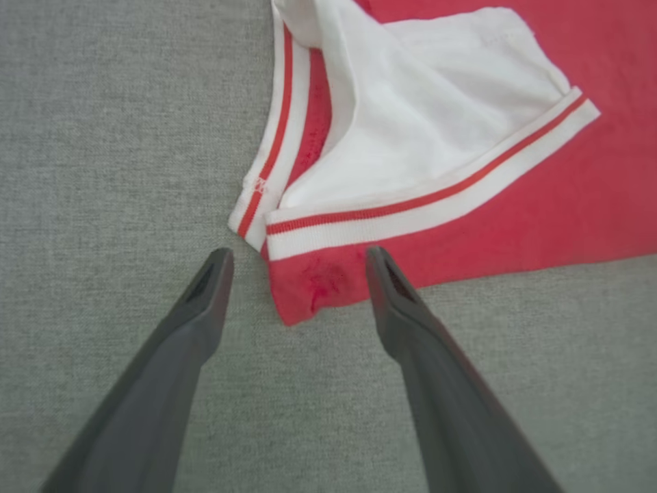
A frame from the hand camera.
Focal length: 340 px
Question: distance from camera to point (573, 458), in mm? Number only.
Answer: 162

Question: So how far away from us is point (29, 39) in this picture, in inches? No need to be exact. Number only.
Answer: 5

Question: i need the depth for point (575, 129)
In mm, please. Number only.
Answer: 161

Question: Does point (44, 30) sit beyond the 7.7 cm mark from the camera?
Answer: yes

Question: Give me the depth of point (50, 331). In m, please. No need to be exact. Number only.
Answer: 0.11

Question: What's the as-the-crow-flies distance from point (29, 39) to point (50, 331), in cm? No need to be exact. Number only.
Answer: 12

